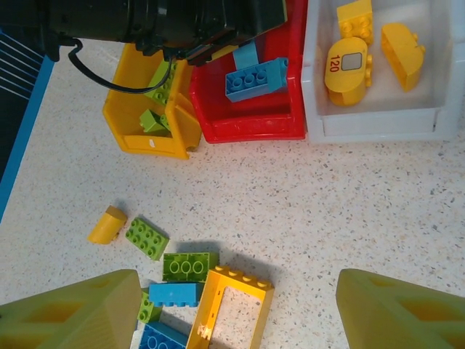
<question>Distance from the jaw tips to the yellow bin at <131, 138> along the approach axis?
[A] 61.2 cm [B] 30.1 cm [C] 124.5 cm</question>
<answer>B</answer>
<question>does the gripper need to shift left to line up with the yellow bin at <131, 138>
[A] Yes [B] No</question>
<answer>A</answer>
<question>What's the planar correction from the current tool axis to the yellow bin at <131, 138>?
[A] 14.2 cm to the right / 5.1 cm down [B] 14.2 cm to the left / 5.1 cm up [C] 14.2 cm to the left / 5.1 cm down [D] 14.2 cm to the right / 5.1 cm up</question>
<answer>C</answer>
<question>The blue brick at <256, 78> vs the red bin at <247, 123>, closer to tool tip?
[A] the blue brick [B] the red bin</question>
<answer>B</answer>
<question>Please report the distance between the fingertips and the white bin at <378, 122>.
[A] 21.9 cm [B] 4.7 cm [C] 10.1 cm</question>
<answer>A</answer>
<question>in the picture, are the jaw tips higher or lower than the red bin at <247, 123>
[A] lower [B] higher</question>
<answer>A</answer>
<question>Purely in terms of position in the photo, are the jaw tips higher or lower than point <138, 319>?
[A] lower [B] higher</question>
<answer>B</answer>
